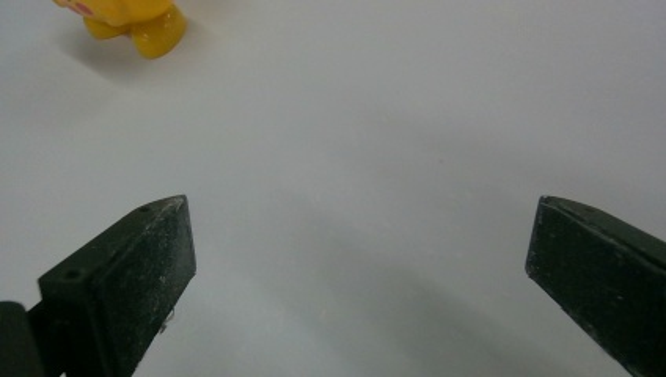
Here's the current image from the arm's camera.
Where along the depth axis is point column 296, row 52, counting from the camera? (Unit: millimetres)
Approximately 224 millimetres

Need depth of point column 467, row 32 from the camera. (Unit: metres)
Approximately 0.21 metres

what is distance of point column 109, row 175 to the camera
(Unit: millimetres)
Approximately 192 millimetres

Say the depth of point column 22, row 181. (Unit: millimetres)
Approximately 201 millimetres

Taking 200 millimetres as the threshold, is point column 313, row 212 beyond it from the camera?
No

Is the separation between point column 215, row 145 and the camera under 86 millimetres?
No

